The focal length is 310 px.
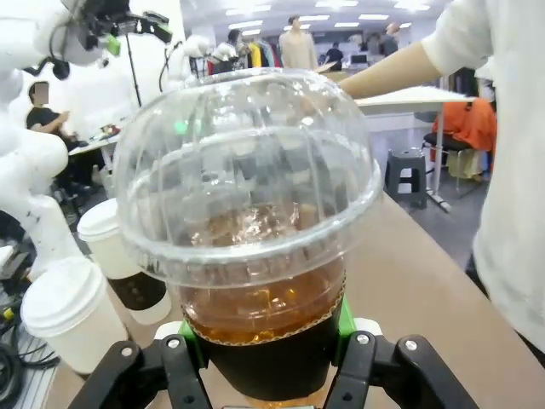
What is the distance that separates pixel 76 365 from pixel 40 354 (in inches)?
19.12

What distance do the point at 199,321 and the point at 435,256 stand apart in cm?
42.5

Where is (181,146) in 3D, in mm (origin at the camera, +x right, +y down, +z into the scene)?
(-24, -18, 79)

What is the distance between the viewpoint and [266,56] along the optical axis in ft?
12.00

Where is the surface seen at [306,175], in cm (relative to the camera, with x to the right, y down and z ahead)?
(0.9, -1.0, 8.1)

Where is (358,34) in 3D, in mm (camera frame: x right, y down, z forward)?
(1636, -3426, 5087)

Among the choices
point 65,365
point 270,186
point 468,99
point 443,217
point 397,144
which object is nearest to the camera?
point 270,186

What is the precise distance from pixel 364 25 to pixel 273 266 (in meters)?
6.37

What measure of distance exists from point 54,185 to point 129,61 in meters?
1.75

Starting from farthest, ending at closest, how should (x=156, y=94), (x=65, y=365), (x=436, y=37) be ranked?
(x=156, y=94), (x=436, y=37), (x=65, y=365)

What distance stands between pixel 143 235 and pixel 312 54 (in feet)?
14.98

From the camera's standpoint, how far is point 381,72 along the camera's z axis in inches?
19.05

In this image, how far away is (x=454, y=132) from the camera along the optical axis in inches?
94.26

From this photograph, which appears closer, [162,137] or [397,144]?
[162,137]

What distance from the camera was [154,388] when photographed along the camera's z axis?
3.66 inches

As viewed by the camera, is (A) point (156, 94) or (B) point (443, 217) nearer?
(B) point (443, 217)

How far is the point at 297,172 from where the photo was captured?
0.08m

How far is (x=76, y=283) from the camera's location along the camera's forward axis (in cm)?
20.7

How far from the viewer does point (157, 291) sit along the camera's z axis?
37.5 centimetres

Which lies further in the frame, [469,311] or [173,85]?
[173,85]

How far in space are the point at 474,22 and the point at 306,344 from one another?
0.49 metres

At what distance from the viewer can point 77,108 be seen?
6.561 ft

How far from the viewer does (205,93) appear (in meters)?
0.08
